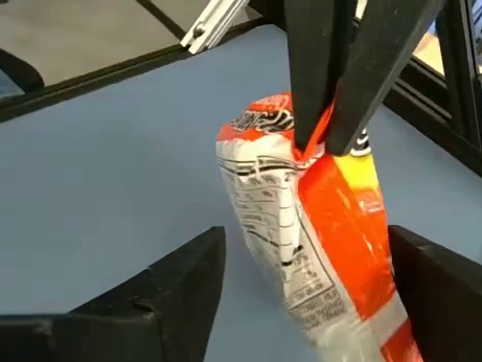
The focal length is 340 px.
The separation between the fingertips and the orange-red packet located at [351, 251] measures 3 cm.
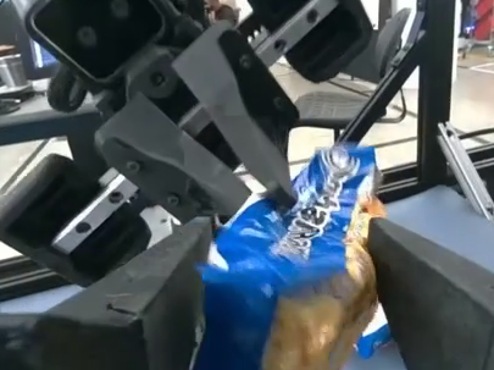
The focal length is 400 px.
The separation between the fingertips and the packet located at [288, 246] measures 1 cm.
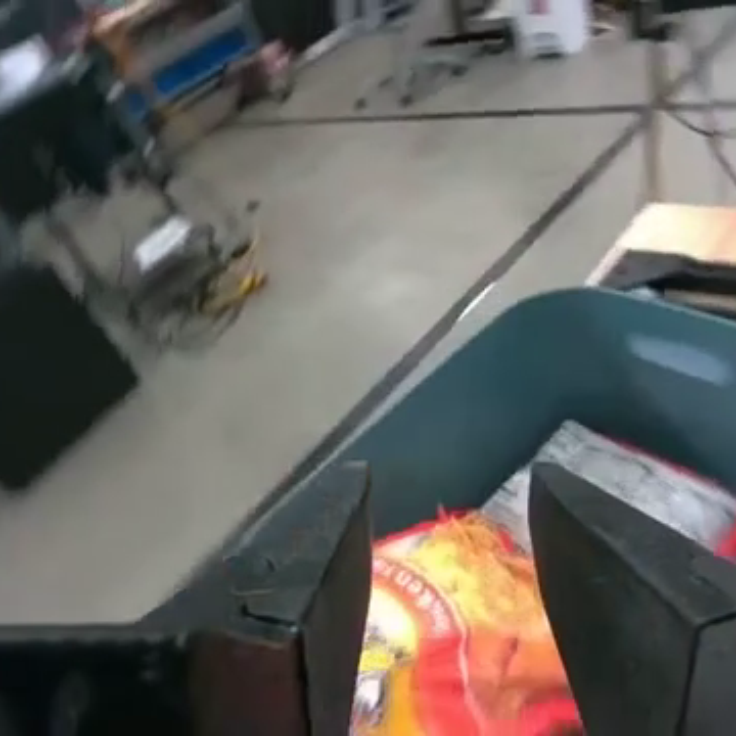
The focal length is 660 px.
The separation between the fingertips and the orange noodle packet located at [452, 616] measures 18 cm.
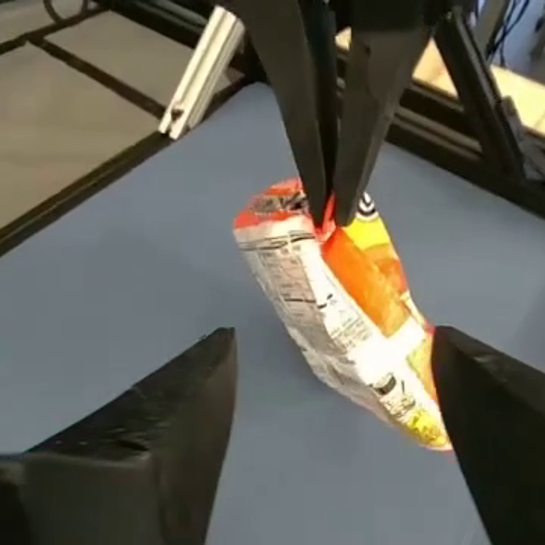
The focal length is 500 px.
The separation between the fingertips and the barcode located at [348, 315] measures 5 cm.
